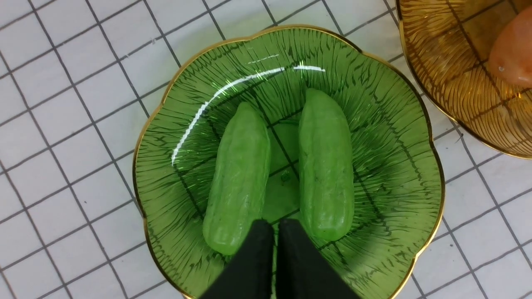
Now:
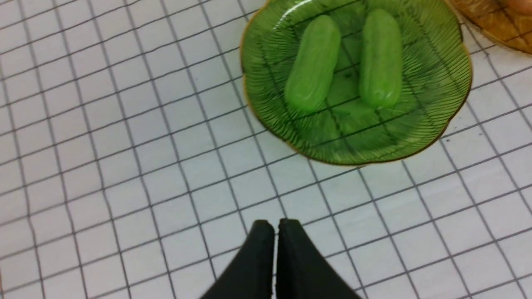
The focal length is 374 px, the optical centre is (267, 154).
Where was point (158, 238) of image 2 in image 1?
out of view
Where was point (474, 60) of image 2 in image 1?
[444, 145]
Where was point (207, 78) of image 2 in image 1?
[100, 199]
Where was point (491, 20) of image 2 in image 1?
[468, 83]
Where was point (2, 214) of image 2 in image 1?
out of view
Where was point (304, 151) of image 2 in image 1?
out of view
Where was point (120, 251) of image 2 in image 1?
out of view
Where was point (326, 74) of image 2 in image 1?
[255, 208]
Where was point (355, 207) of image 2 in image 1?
out of view
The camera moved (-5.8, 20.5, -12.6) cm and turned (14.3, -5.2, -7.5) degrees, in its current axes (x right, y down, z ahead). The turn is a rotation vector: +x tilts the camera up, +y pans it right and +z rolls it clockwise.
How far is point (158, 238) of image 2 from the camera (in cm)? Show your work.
In image 1: out of view, so can't triangulate
Estimated depth ≈ 42.2 cm
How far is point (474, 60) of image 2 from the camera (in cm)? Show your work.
In image 1: (444, 145)
Lens distortion: small
With the camera's turn undone = (444, 145) rotated by (-14.3, 5.2, 7.5) degrees = (488, 270)
Disparity in y = 270 − 60 = 210 px
Pixels from centre = 270 − 154 = 116 px
Depth = (focal length × move down − pixels from centre × move ahead) ÷ disparity = (374 × 20.5 − 116 × (-12.6)) ÷ 210 = (7667 − (-1461.6)) ÷ 210 = 9128.6 ÷ 210 = 43.5 cm
